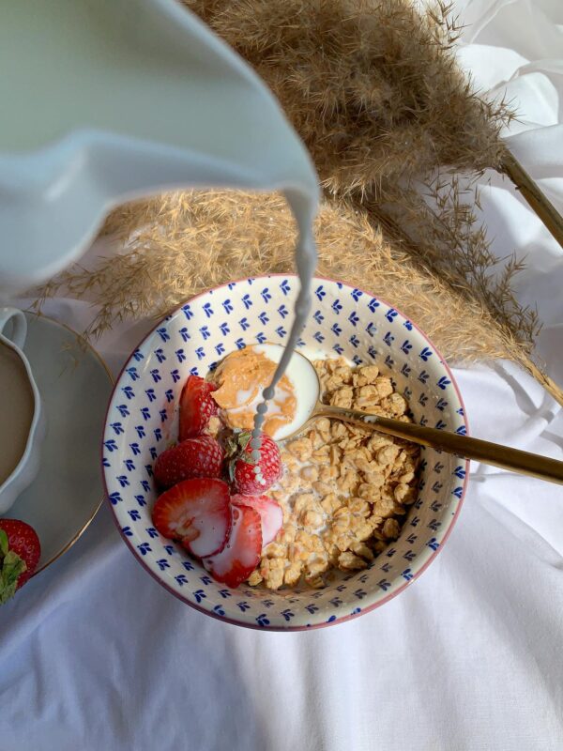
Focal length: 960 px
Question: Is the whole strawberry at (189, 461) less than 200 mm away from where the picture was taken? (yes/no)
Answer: no

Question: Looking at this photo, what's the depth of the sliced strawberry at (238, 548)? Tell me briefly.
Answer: 410 mm or so.

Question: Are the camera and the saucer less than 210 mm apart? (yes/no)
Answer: no

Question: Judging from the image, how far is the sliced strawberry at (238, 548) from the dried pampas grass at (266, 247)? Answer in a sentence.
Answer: The distance is about 156 mm.

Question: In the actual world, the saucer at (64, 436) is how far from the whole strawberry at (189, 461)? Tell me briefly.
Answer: About 75 mm.

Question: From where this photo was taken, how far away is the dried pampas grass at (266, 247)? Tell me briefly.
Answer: 482 mm or so.

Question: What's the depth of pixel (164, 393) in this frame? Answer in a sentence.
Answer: I'd estimate 440 mm.

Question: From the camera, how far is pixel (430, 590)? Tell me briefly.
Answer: Looks like 449 mm.

